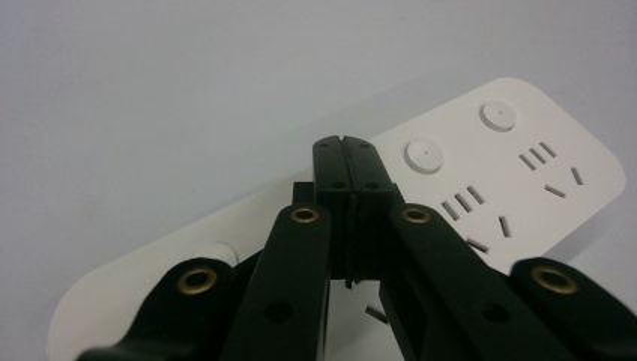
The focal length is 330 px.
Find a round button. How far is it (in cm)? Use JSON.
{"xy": [496, 112], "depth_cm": 13.7}
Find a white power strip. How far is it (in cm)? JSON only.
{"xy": [495, 160], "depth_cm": 12.7}
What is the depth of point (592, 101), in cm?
19.7
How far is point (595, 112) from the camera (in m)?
0.193
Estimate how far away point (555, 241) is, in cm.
11.2
